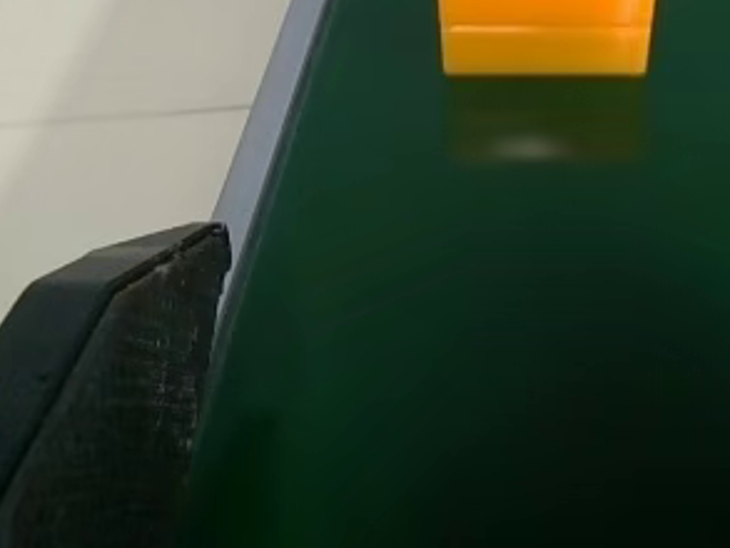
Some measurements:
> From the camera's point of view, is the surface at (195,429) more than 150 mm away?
No
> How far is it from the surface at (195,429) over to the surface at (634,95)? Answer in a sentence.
The real-world distance between the surface at (195,429) and the surface at (634,95) is approximately 75 mm.
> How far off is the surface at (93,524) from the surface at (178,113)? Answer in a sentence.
In the real scene, the surface at (178,113) and the surface at (93,524) are separated by 199 mm, point to point.
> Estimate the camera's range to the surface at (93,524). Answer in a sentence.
The estimated depth of the surface at (93,524) from the camera is 72 mm.
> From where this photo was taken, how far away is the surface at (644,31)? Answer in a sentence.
The surface at (644,31) is at a depth of 133 mm.
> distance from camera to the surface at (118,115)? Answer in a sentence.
The range from the camera to the surface at (118,115) is 261 mm.
